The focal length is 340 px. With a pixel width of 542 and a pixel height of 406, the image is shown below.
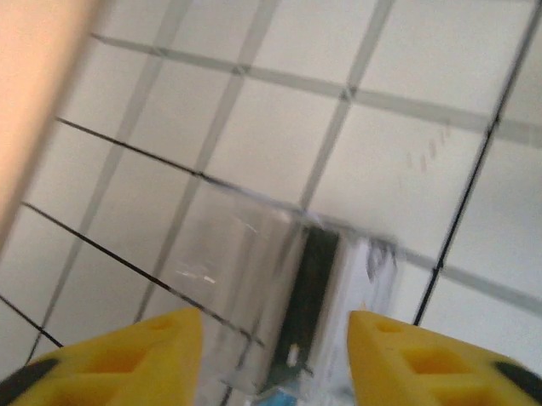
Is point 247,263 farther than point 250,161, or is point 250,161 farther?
point 250,161

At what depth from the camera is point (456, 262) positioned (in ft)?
0.70

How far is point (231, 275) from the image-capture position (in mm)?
181

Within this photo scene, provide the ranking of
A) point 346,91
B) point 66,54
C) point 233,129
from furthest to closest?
point 66,54
point 233,129
point 346,91

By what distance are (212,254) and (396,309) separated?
0.14 m

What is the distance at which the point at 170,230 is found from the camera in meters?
0.29

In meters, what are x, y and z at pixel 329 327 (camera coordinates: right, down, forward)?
(0.032, 0.068, 0.183)

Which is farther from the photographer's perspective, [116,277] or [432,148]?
[116,277]

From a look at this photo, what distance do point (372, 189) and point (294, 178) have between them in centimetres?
6.0

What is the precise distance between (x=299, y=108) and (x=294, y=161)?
0.04 m

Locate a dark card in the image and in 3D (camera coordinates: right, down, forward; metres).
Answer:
[314, 288], at (0.024, 0.046, 0.184)

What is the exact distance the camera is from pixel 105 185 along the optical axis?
0.33 meters

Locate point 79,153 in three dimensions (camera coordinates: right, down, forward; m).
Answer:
(-0.201, -0.052, 0.350)

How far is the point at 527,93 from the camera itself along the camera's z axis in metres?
0.22

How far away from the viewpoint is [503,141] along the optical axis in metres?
0.22

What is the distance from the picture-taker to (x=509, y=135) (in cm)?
21.8

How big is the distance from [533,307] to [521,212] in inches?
2.24

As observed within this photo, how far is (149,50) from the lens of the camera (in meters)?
0.34
